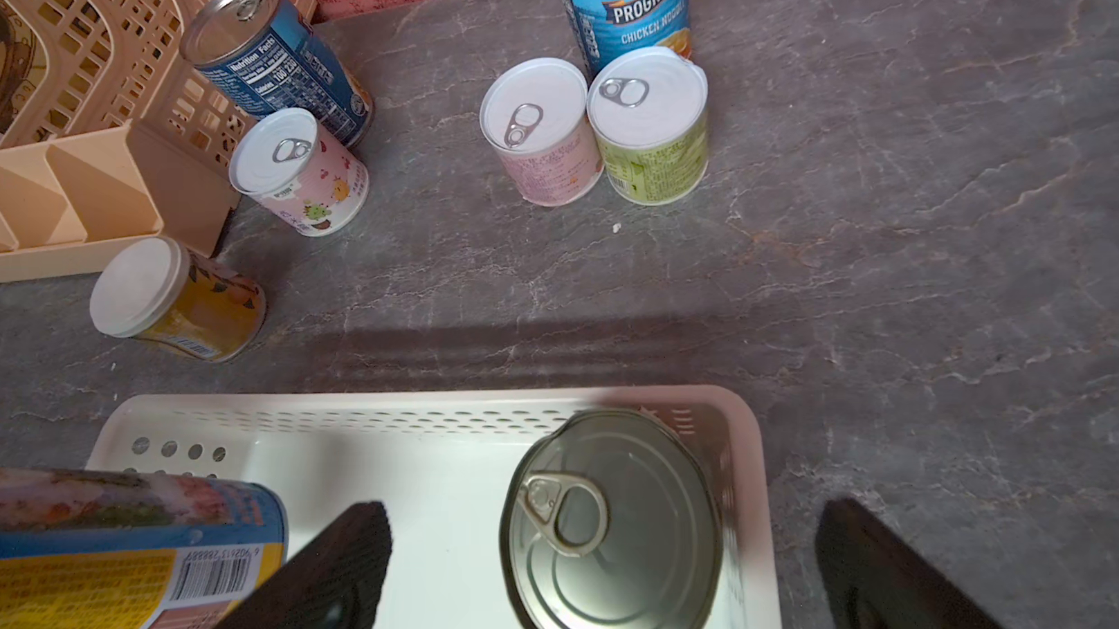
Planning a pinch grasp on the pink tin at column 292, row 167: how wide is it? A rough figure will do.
That'd be about 0.07 m.
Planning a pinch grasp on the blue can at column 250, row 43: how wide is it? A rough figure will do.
That'd be about 0.08 m.
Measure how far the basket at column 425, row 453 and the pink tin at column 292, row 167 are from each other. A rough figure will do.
About 0.22 m.
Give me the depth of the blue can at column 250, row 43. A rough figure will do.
That's 0.33 m.
